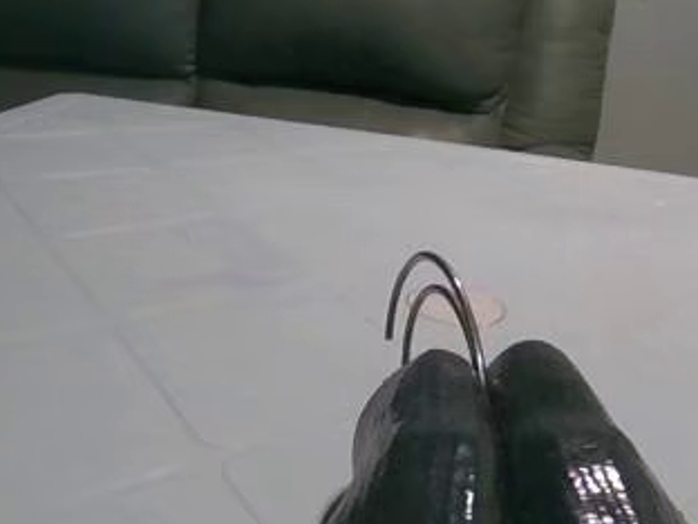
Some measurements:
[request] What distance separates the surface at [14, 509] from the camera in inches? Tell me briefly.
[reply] The distance between the lens and the surface at [14, 509] is 9.9 inches.
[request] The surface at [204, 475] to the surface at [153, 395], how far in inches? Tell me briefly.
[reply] The 3D distance between the surface at [204, 475] and the surface at [153, 395] comes to 2.1 inches.
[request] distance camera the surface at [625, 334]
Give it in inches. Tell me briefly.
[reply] The range from the camera to the surface at [625, 334] is 16.7 inches.
